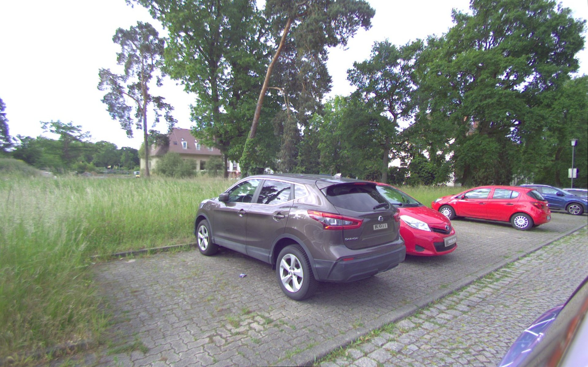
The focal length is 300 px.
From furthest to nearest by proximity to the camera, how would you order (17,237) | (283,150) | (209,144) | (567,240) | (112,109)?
(112,109)
(209,144)
(283,150)
(567,240)
(17,237)

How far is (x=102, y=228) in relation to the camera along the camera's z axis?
6.00 m

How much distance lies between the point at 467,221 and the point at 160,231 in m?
11.0

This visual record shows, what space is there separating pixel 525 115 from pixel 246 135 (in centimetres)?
3310

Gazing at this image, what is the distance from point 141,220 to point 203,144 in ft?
89.4

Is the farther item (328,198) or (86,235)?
(86,235)

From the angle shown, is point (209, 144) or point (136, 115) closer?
point (209, 144)

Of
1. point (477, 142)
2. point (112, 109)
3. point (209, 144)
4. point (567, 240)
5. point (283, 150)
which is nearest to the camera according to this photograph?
point (567, 240)

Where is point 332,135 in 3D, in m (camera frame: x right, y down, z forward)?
(7.87, -7.93, 56.32)

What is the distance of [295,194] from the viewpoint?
414 cm

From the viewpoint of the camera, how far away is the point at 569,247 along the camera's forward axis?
7.51m

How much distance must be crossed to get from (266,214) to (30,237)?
109 inches

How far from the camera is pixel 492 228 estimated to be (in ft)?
33.8

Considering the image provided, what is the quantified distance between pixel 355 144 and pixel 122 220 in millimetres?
32011

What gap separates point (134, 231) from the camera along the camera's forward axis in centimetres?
630

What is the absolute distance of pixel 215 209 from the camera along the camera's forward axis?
552 cm

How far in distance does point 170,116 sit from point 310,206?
43423 millimetres

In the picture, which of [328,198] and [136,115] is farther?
[136,115]

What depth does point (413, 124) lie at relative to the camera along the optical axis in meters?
33.7

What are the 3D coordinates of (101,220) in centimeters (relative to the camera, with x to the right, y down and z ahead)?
(-402, 82, 646)

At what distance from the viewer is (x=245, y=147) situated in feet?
95.2

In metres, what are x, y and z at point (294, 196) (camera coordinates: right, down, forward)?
(0.06, 0.21, 4.18)

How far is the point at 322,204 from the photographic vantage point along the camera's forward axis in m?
3.70
